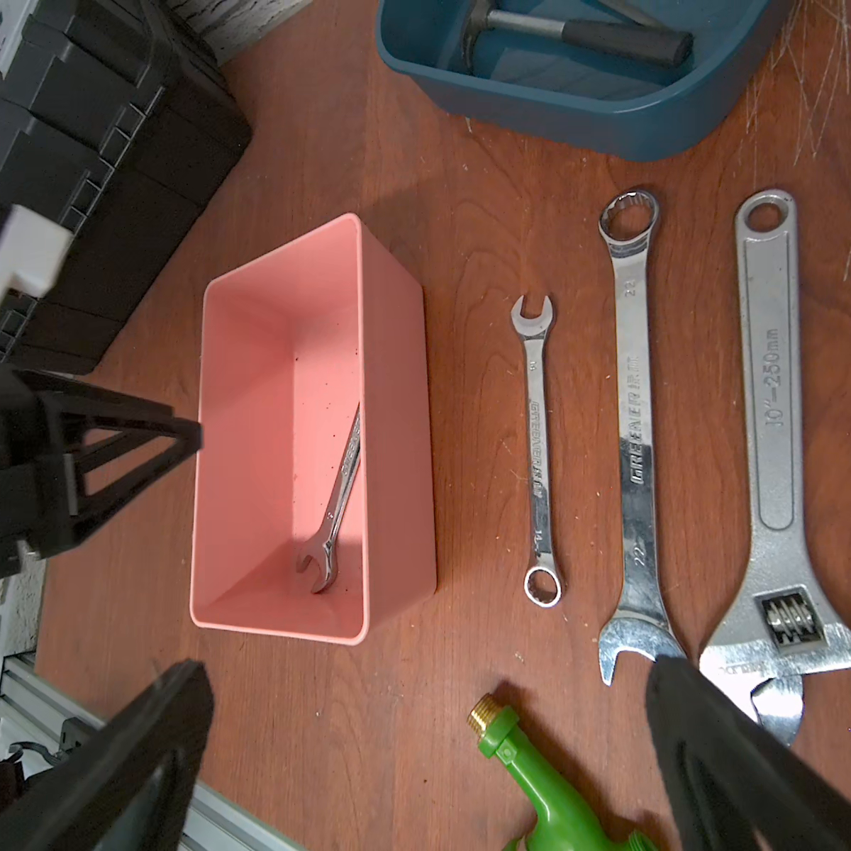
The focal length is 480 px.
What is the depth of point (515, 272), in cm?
32.0
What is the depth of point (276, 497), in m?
0.390
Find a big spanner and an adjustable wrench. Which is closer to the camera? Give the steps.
Big spanner: at (635, 413), depth ≈ 26.2 cm
Adjustable wrench: at (770, 440), depth ≈ 22.7 cm
Comparison: 22.7 < 26.2
Answer: adjustable wrench
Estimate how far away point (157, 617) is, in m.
0.492
